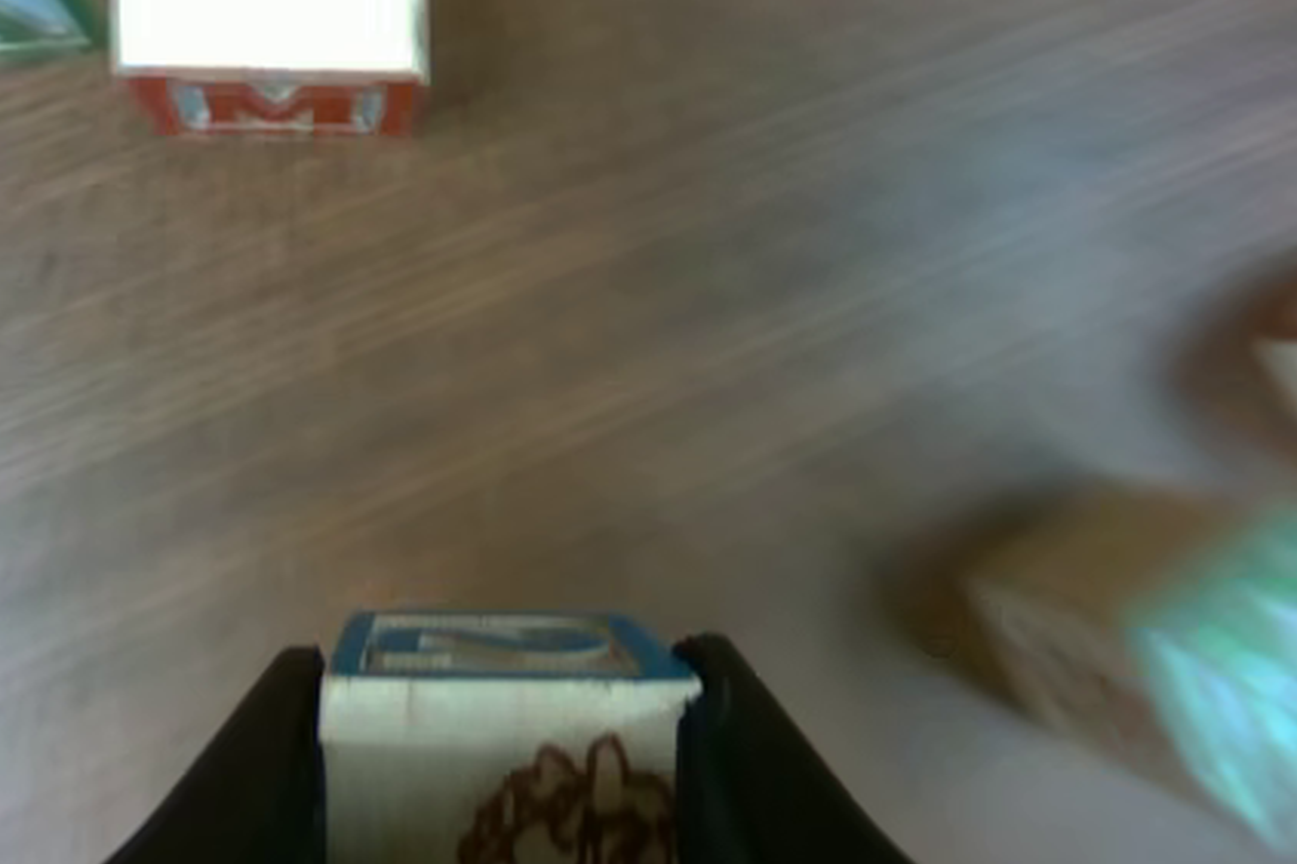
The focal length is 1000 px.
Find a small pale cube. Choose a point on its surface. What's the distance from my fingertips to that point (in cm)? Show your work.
Where the fingertips would meet: at (501, 700), depth ≈ 9.5 cm
Small pale cube: at (1190, 625), depth ≈ 11.0 cm
Forward = object depth - fingertip depth = 11.0 - 9.5 = 1.5 cm
Right of the fingertips ≈ 7.7 cm
Down from the fingertips ≈ -0.3 cm
Distance = sqrt(forward^2 + right^2 + down^2) = sqrt(1.5^2 + 7.7^2 + (-0.3)^2) = 7.9 cm
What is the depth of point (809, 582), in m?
0.132
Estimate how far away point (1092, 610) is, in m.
0.117
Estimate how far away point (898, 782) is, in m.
0.134
